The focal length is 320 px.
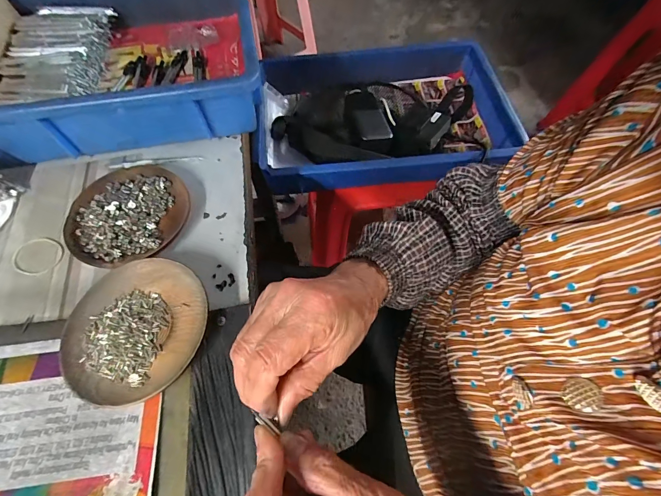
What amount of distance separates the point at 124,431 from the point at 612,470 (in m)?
0.308

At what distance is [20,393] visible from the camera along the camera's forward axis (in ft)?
0.827

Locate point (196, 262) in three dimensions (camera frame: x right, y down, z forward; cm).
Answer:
(-12.7, 1.4, 30.6)

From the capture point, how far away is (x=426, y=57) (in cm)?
63.6

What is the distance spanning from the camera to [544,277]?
21.2 centimetres

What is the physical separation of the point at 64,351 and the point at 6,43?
1.373ft

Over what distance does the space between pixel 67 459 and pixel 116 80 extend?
445 millimetres

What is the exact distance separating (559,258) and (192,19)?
0.582 m

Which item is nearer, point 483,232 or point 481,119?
point 483,232

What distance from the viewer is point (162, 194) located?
333 millimetres

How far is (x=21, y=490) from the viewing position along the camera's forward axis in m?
0.223

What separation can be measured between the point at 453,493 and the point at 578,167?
0.926 feet

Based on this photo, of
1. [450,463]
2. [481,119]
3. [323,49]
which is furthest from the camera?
[323,49]

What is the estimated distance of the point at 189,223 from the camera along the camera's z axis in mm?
328

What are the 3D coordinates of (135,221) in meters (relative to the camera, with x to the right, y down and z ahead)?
(-0.194, -0.027, 0.319)

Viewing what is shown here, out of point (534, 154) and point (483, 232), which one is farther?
point (483, 232)

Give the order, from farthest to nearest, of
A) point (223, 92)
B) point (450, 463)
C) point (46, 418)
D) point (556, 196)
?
point (223, 92) > point (450, 463) > point (46, 418) > point (556, 196)

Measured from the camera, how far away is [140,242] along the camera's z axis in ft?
0.999

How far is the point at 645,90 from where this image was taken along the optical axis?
174 millimetres

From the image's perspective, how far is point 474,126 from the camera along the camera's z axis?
61.2cm

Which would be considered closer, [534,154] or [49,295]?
[534,154]

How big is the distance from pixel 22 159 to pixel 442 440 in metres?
0.528

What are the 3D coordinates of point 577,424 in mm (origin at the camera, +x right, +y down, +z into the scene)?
(138, 98, 181)
